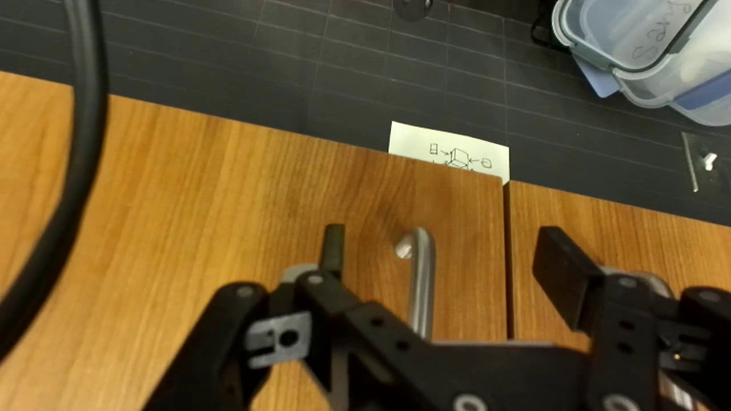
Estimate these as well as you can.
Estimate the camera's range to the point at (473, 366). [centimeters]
8.8 centimeters
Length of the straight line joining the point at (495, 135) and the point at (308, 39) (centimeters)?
31.9 centimeters
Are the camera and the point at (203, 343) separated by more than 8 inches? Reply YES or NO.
NO
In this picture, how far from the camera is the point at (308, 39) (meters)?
0.632 meters
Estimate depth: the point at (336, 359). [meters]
0.098 meters
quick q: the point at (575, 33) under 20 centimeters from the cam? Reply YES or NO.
NO
